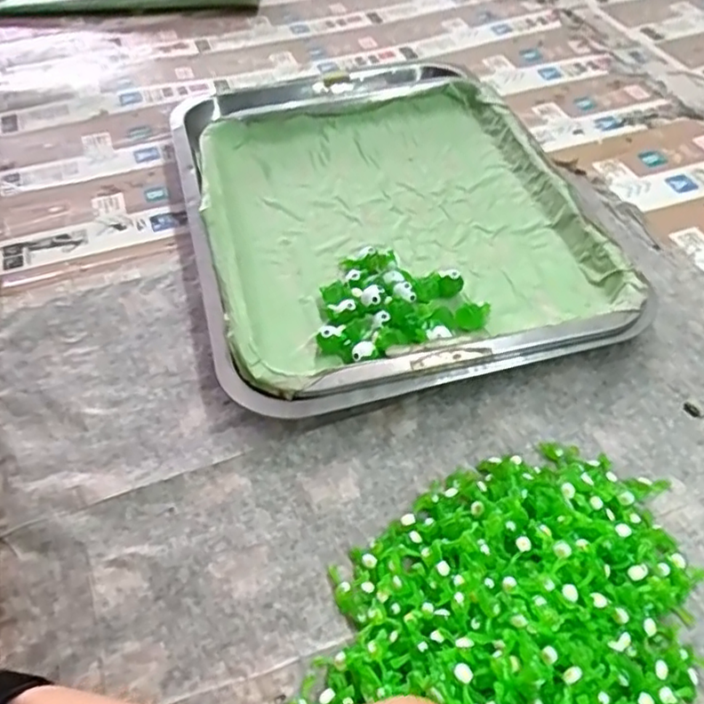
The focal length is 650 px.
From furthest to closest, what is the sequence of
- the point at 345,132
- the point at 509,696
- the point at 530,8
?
1. the point at 530,8
2. the point at 345,132
3. the point at 509,696

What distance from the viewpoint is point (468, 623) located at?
26.7 cm

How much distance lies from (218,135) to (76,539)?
330 millimetres

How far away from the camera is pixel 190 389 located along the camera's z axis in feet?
1.235

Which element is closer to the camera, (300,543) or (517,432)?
(300,543)

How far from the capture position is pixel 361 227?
0.458 m

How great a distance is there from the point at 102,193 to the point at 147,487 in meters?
0.274

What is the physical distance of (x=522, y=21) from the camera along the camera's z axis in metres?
0.682

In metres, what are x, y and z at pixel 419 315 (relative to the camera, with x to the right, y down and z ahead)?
(0.039, -0.022, 0.382)

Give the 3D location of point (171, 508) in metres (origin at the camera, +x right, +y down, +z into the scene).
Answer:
(-0.090, 0.078, 0.326)

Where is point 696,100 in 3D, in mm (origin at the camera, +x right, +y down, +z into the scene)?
(307, -224, 582)

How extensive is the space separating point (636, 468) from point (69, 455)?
298 millimetres

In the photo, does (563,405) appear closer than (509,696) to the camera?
No

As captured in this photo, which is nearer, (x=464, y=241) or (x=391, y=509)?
(x=391, y=509)

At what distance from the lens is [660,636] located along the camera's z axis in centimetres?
28.0

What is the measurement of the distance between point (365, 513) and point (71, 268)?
273 millimetres

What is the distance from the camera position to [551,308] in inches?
15.78

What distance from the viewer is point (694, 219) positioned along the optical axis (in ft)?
1.557

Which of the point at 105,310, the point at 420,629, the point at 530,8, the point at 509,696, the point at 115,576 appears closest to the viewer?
the point at 509,696

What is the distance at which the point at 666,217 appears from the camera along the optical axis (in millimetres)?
476

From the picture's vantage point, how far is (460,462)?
34.2 centimetres

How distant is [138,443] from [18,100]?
1.421 ft

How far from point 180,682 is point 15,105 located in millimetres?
542
